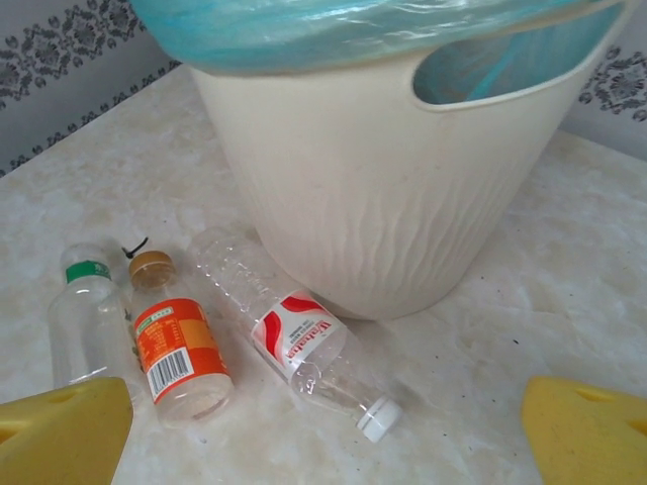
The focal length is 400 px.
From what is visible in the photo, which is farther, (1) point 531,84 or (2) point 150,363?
(2) point 150,363

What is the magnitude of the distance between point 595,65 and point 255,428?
323 mm

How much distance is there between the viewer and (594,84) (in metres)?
0.456

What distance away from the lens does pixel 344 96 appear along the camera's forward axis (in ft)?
0.496

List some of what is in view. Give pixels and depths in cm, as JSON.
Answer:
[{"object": "tabletop", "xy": [505, 303], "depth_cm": 37.1}]

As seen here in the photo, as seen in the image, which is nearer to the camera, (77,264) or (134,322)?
(134,322)

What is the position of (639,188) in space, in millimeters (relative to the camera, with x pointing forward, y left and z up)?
(441, -354, 66)

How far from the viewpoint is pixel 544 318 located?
14.19 inches

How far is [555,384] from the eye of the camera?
0.083 metres

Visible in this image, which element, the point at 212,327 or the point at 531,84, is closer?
the point at 531,84

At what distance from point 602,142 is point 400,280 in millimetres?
387

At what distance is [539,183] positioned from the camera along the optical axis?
452 millimetres

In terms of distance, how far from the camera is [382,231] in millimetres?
228

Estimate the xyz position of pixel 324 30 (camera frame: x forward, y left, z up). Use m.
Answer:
(0.127, 0.000, 0.070)

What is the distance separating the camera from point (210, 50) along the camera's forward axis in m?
0.152

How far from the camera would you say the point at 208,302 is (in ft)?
1.264

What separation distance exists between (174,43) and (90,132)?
46.4cm

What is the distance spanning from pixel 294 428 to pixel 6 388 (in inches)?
10.18
